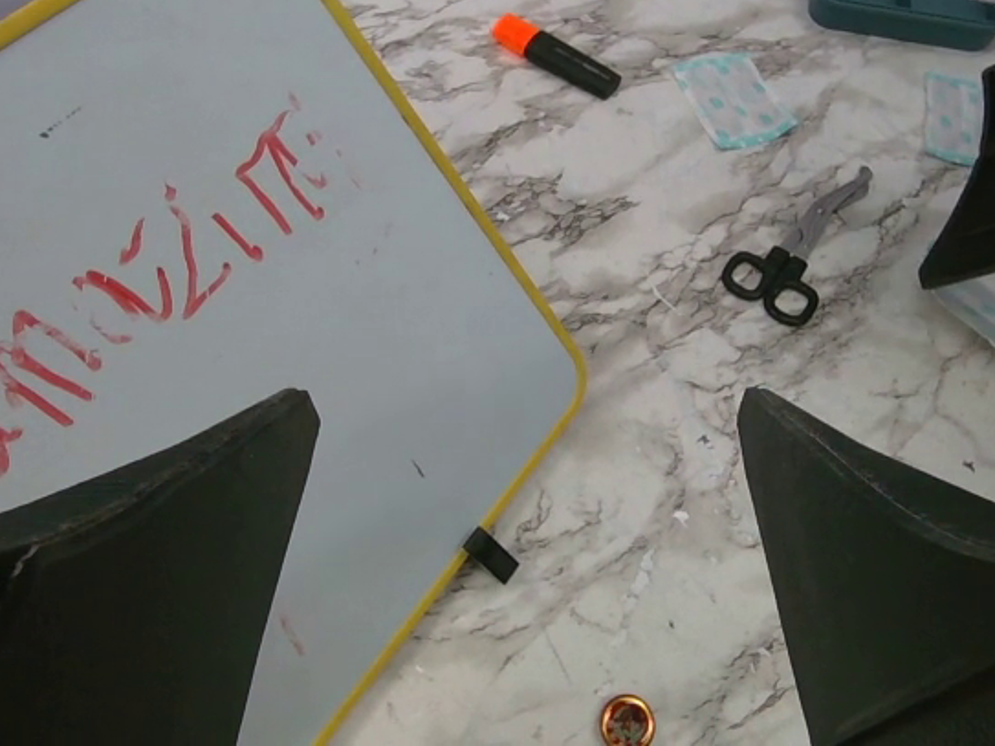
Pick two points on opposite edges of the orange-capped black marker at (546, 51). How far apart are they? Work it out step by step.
Actual size ≈ 11.2 cm
Endpoints: (493, 22), (617, 91)
Size in pixels = √((617 − 493)² + (91 − 22)²) = 142 px
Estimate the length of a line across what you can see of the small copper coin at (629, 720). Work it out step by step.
Actual size ≈ 2.6 cm
Endpoints: (600, 720), (655, 720)
Size in pixels = 655 − 600 = 55 px
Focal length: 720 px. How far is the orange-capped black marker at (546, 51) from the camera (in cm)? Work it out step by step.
Distance = focal length × actual size / size in pixels = 720 × 11.2 / 142 = 56.8 cm
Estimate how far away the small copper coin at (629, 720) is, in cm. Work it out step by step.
Distance = focal length × actual size / size in pixels = 720 × 2.6 / 55 = 34.0 cm
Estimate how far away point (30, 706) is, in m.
0.071
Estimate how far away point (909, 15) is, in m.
0.550
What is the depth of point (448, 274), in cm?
32.6
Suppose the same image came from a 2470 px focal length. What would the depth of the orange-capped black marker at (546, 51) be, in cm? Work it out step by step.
Distance = focal length × actual size / size in pixels = 2470 × 11.2 / 142 = 194.8 cm
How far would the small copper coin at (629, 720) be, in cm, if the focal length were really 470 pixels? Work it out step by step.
Distance = focal length × actual size / size in pixels = 470 × 2.6 / 55 = 22.2 cm
